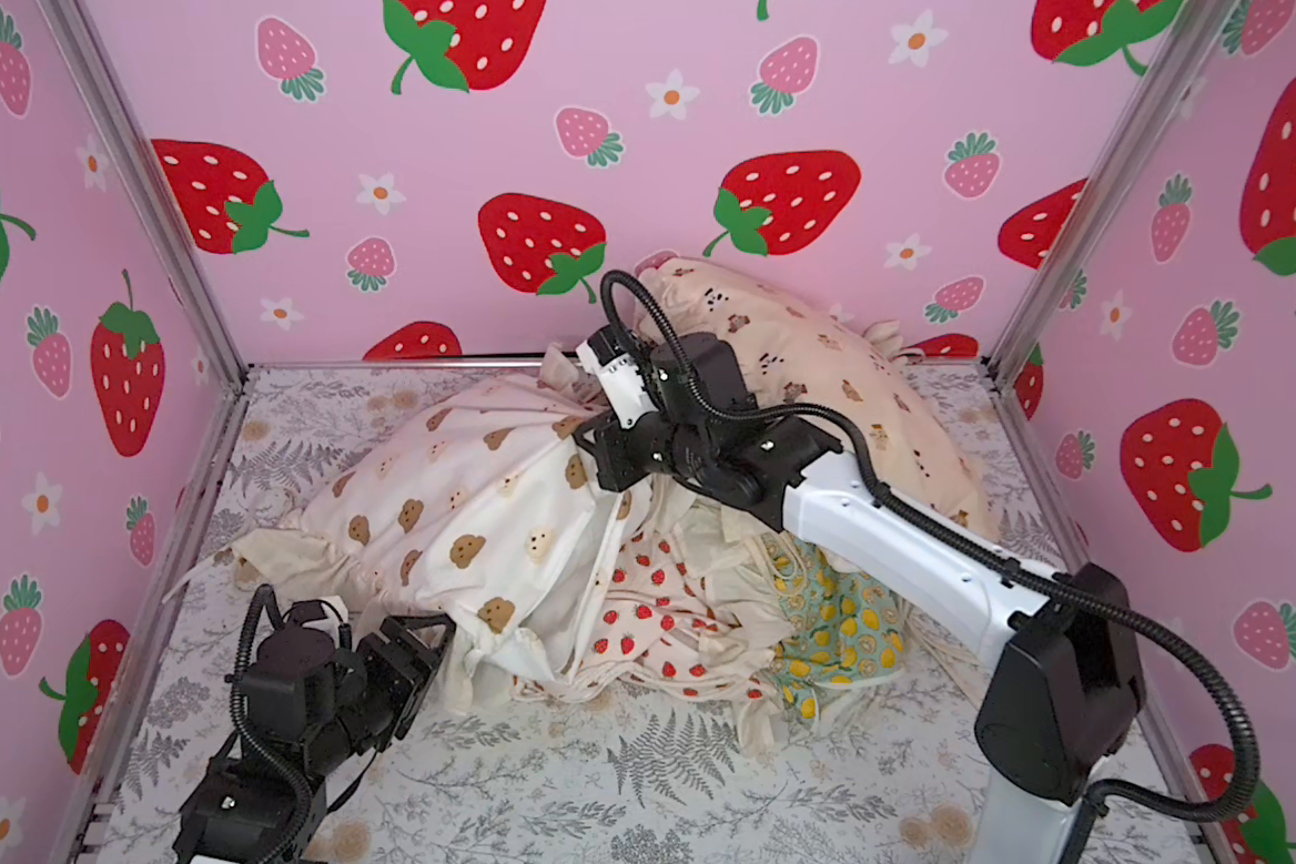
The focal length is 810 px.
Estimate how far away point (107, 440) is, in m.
0.957
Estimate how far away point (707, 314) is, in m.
1.025
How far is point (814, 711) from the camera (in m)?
0.862
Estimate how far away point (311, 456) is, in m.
1.135
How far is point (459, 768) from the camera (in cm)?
86.6
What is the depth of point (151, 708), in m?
0.912
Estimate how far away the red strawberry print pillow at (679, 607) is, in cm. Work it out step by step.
Opposite edges: (671, 696), (687, 518)
True size ~ 19.7 cm
Size in pixels = sqrt((687 - 671)**2 + (696 - 518)**2) = 179 px
Distance from the camera = focal length * true size / size in pixels = 810 * 19.7 / 179 = 89.1 cm
